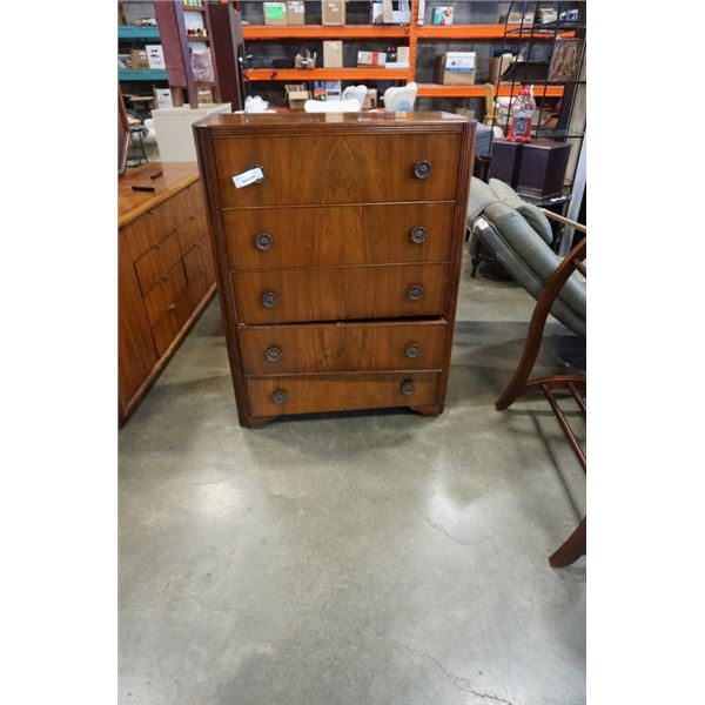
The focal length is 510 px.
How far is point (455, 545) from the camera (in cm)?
163.0
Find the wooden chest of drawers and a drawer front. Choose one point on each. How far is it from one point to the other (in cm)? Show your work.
Wooden chest of drawers: pixel (337, 256), depth ≈ 174.5 cm
Drawer front: pixel (338, 168), depth ≈ 159.8 cm
Difference in the image plane ≈ 25.0 cm
Depth difference = 174.5 - 159.8 = 14.7 cm
Straight-line distance = √(difference in the image plane² + depth difference²) = √(25.0² + 14.7²) = 29.0 cm
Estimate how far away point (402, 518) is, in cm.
171.2
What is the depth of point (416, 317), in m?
1.921
